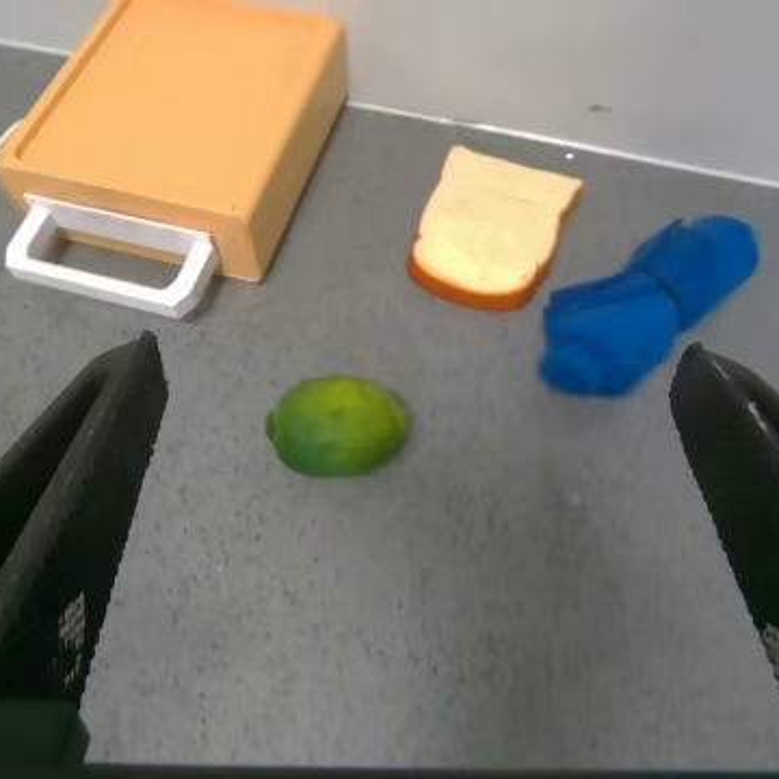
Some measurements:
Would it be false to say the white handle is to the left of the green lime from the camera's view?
no
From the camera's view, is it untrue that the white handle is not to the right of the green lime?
no
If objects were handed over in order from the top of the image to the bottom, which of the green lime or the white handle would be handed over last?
the green lime
